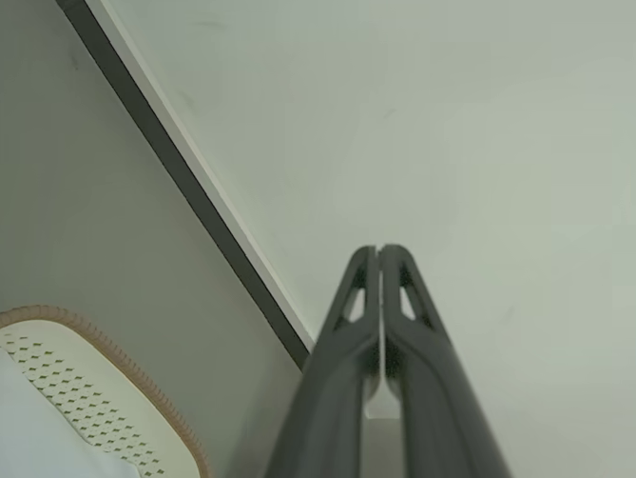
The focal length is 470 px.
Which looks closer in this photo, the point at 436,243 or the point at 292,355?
the point at 436,243

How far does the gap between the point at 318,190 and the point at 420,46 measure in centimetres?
27.1

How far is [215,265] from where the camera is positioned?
2.745ft

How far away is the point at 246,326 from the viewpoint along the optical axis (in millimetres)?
870

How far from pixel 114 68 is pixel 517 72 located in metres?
0.578

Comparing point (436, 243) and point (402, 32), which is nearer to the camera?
point (402, 32)

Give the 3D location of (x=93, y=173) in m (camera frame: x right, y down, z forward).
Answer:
(-0.303, -0.089, 0.657)

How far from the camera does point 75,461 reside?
0.480m

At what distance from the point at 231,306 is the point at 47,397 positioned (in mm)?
394

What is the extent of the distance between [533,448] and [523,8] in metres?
0.895

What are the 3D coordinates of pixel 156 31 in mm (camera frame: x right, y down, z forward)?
(-227, -292, 665)

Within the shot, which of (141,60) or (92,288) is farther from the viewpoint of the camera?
(141,60)

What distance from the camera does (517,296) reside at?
77.4 cm

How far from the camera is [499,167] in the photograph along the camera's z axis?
0.659 metres

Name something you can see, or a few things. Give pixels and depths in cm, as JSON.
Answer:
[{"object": "basket", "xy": [141, 420], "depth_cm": 47.7}]

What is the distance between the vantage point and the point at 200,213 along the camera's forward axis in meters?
0.817

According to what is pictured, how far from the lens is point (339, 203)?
0.750 meters

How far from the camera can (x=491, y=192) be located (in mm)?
683
